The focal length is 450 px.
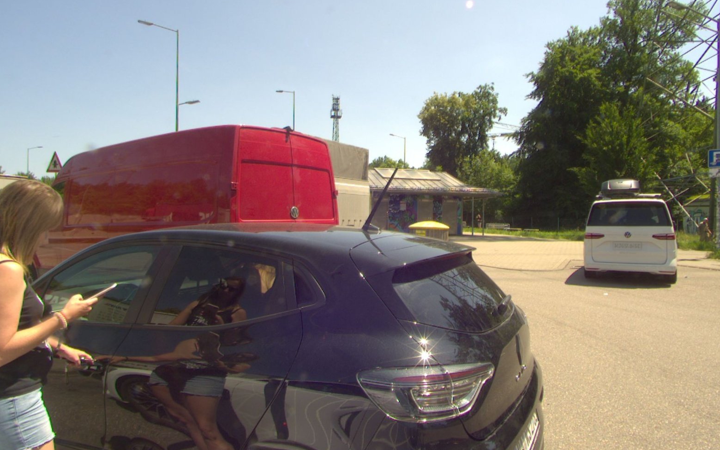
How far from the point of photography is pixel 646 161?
31.5 meters

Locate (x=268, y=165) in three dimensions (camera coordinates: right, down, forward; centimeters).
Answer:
(-106, -67, 528)

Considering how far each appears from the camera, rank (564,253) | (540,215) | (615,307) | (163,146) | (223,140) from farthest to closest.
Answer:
(540,215) > (564,253) > (615,307) > (163,146) > (223,140)

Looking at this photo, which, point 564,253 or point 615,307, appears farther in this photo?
point 564,253

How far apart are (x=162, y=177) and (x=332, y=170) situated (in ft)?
7.04

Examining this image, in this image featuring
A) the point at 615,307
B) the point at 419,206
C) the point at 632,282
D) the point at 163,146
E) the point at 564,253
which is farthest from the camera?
the point at 419,206

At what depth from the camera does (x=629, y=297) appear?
842 centimetres

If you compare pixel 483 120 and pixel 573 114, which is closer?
pixel 573 114

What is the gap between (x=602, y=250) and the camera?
10.1 metres

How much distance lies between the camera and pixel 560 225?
5068 cm

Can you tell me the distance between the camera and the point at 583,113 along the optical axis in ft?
160

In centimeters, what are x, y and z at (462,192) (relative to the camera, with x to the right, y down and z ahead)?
(644, -196, 2833)

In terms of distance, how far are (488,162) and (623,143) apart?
18020 millimetres

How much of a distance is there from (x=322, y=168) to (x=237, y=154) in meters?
1.34

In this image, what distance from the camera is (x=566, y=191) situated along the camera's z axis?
48912 mm

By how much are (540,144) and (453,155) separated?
16477mm

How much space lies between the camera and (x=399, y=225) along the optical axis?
96.9 ft

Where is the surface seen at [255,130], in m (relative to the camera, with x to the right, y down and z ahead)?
(-1.19, -1.04, 5.20)

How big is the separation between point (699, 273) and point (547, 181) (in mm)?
41114

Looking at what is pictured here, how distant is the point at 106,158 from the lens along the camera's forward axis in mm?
6729

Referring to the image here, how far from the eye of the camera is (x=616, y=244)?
32.7 feet

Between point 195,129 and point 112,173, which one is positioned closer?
point 195,129

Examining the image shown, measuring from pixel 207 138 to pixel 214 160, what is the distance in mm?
329
